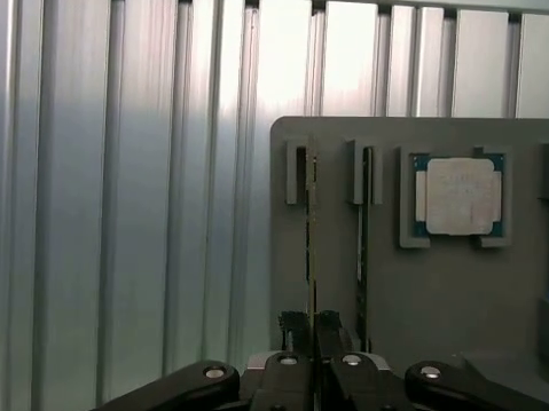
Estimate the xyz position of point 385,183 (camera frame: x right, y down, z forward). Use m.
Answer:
(0.065, -0.013, 0.261)

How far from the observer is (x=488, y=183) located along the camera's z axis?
0.821ft

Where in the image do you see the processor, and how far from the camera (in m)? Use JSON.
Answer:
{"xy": [459, 194], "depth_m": 0.250}

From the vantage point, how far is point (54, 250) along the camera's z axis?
10.80 inches

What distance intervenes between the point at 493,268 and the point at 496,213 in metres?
0.036

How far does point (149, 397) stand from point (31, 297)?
0.222 meters

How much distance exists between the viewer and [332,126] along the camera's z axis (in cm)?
26.2

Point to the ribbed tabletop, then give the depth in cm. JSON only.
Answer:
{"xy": [89, 204], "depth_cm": 27.2}

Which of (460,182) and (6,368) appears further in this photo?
(6,368)

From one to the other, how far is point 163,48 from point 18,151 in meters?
0.107

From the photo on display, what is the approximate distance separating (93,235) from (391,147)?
185 millimetres

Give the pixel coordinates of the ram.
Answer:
(314, 215)

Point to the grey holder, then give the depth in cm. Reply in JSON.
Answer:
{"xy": [432, 307], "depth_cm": 26.7}

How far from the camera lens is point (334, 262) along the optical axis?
0.265 m

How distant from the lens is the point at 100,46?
0.267 meters

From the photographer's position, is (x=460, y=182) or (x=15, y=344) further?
(x=15, y=344)

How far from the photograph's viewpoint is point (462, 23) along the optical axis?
26.4 centimetres

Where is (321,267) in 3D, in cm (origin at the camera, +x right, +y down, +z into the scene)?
(2.8, 3.6, 26.6)

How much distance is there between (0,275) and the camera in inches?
10.86

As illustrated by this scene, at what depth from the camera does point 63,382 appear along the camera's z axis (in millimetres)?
280
